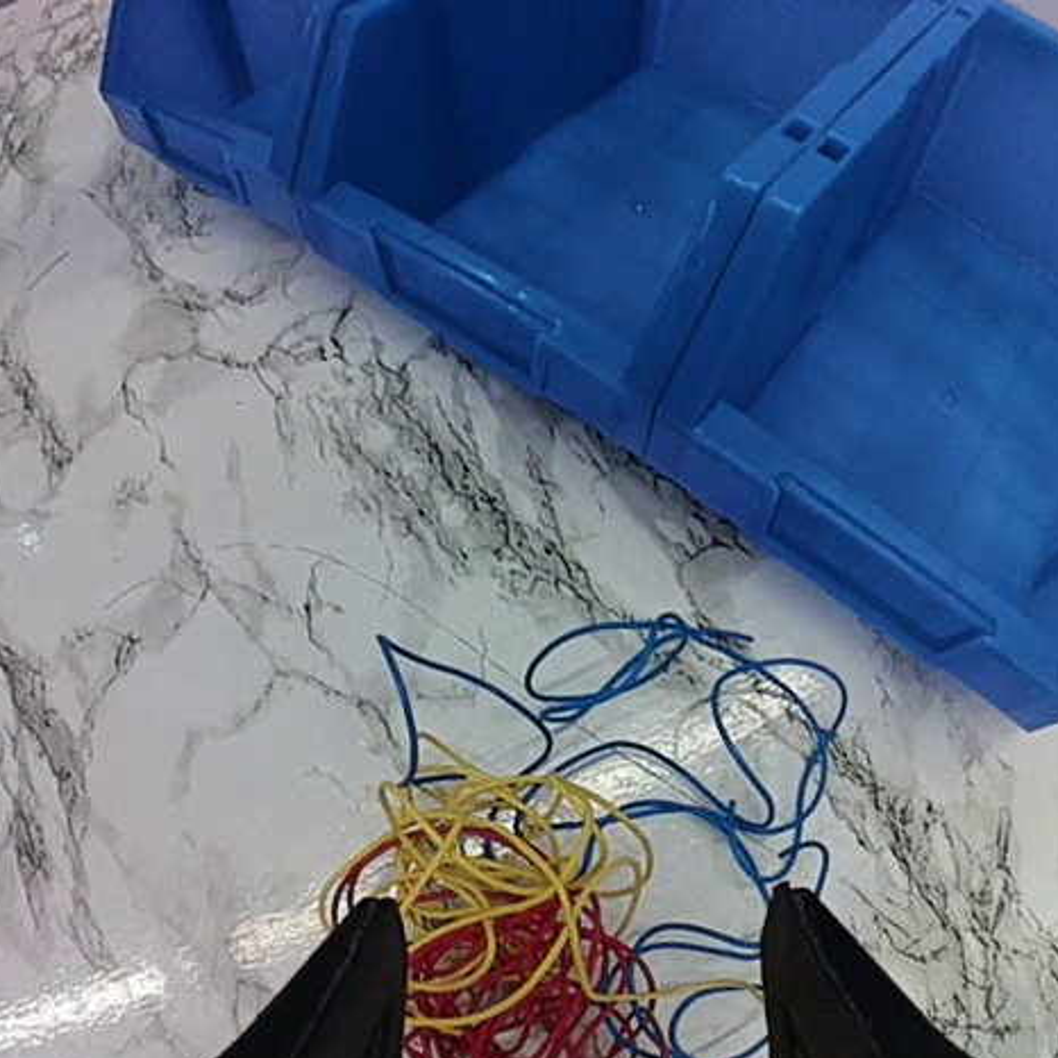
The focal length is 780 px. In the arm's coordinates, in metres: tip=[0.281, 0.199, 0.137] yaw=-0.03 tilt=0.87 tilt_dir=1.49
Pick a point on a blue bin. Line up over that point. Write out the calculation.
Blue bin: at (970, 384)
Spot straight below the gripper: (561, 900)
Offset right in the picture ≈ 0.167 m
Offset up in the picture ≈ 0.181 m
Picture right, in the arm's axes = (cos(yaw), sin(yaw)) = (cos(-0.03), sin(-0.03)) = (1.000, -0.030)
Picture up, in the arm's axes = (-sin(yaw), cos(yaw)) = (0.030, 1.000)
Move = offset right × picture right + offset up × picture up = 0.167 × (1.000, -0.030) + 0.181 × (0.030, 1.000) = (0.172, 0.176) m
New position = tip + move = (0.281, 0.199) + (0.172, 0.176) = (0.453, 0.375) m
Distance to move = √(0.172² + 0.176²) = 0.246 m
Already lined up (within 0.02 m)? 0.246 ≥ 0.02, so no
